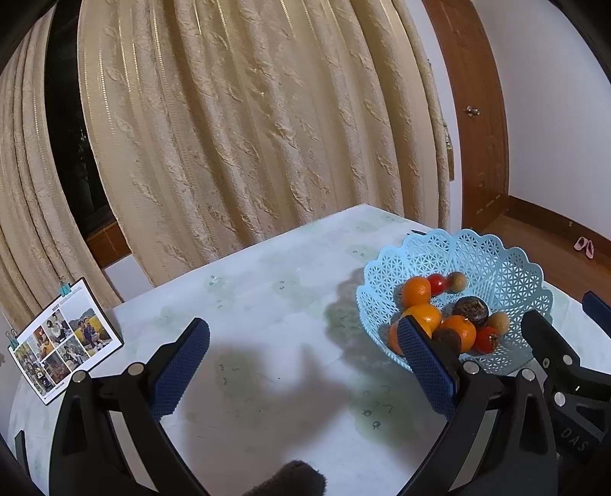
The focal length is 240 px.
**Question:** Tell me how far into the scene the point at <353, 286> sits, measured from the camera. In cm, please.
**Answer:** Around 31.6 centimeters

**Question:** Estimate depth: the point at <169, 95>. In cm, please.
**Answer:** Around 46.4 centimeters

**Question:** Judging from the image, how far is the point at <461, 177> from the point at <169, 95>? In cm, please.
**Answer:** Around 150.6 centimeters

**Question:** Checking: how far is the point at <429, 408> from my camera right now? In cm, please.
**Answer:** Around 14.6 centimeters

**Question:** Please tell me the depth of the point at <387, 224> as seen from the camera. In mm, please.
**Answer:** Around 439 millimeters

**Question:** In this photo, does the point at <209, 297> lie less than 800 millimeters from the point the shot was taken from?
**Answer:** Yes

